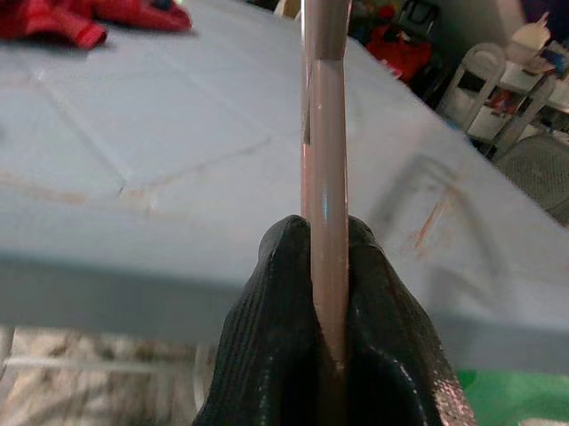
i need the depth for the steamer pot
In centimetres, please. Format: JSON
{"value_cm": null}
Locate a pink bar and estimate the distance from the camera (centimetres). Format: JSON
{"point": [328, 204], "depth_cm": 6.9}
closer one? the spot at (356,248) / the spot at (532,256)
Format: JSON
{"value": "spot at (356,248)"}
